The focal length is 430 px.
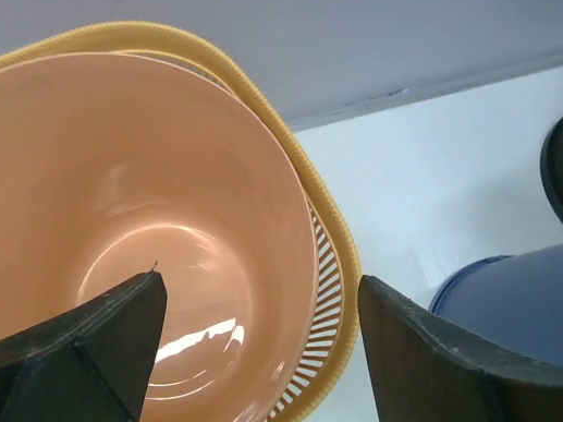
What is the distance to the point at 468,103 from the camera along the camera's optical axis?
2.001 feet

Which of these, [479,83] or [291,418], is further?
[479,83]

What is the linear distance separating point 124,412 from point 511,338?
0.351 meters

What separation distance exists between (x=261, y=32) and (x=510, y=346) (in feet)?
1.157

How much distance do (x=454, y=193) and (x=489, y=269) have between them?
0.129m

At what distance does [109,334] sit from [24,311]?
22.7cm

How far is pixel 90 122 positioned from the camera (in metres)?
0.269

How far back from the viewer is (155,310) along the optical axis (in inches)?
5.40

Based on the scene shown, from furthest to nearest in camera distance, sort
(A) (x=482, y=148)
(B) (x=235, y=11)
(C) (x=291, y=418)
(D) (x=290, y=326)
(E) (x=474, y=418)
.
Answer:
1. (A) (x=482, y=148)
2. (B) (x=235, y=11)
3. (D) (x=290, y=326)
4. (C) (x=291, y=418)
5. (E) (x=474, y=418)

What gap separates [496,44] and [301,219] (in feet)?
1.580

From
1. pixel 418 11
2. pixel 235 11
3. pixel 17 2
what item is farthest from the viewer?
pixel 418 11

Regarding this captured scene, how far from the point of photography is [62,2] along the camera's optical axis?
30.2cm

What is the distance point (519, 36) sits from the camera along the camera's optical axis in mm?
568

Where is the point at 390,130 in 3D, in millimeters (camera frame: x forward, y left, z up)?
(587, -146, 109)

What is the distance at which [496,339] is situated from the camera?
38.1 cm

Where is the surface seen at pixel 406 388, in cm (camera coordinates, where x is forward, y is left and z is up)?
(9.0, -2.7, -3.8)

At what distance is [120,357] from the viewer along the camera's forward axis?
0.106m

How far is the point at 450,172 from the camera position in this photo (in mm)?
574

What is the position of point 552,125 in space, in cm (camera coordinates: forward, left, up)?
(60.9, -37.8, 11.8)

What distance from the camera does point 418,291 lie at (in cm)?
52.1

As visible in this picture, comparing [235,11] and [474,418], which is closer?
[474,418]

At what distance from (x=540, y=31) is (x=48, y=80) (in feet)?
1.959

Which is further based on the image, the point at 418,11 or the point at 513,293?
the point at 418,11
